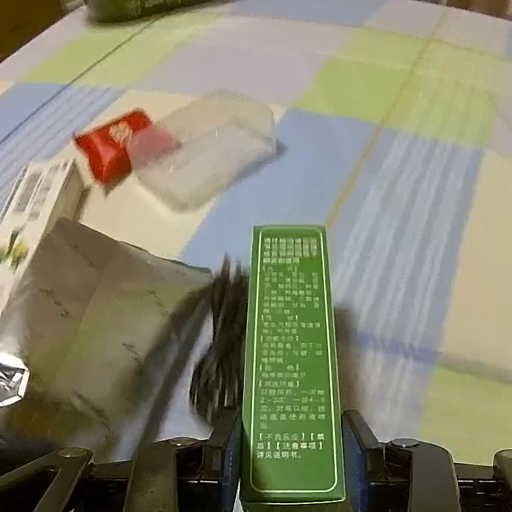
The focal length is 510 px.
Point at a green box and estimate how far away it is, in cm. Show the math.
Pixel: (291, 347)
Edge pixels: (244, 384), (337, 384)
Apparent size = 337 - 244 = 93 px
True size ~ 2.3 cm
Distance = focal length * true size / apparent size = 510 * 2.3 / 93 = 12.6 cm
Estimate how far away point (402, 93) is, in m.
0.354
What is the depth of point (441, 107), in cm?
34.3
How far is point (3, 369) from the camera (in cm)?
16.3
